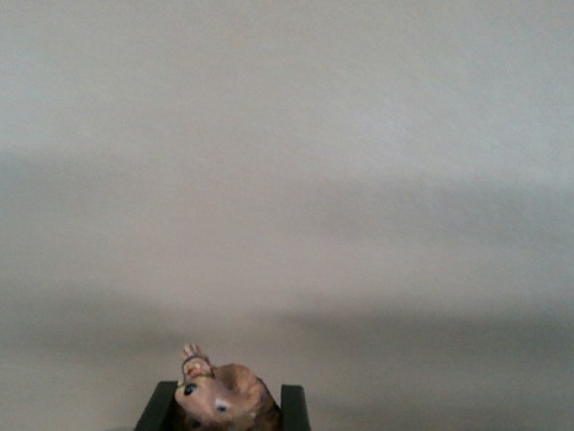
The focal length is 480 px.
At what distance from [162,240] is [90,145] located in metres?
0.062

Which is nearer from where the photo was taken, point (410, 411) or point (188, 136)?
point (188, 136)

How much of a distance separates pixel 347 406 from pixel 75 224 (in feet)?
0.615

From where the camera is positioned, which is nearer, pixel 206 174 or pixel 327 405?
pixel 206 174

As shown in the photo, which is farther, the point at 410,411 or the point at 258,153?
the point at 410,411

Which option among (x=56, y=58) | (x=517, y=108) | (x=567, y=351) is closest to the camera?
(x=56, y=58)

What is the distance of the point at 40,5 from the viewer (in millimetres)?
236

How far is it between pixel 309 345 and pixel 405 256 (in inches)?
2.93

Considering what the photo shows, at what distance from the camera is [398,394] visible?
0.928 feet

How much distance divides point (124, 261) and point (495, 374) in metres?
0.229

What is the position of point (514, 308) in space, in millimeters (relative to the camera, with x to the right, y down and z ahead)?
(133, 55, 285)

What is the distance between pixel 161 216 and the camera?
254mm

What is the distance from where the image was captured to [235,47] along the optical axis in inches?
9.82

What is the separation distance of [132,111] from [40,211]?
0.073 meters

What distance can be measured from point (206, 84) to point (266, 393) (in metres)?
0.166

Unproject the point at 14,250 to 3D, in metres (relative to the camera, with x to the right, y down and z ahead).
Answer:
(-0.147, 0.018, 0.247)

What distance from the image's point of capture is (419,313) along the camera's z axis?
278 millimetres

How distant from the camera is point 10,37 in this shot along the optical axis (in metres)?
0.236

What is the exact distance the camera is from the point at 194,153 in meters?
0.253

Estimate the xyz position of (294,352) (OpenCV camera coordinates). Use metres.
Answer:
(0.004, 0.079, 0.272)

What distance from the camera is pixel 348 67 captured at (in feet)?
0.843

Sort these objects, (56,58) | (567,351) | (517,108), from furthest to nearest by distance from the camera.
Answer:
(567,351), (517,108), (56,58)

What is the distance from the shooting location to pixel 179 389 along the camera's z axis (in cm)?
13.5
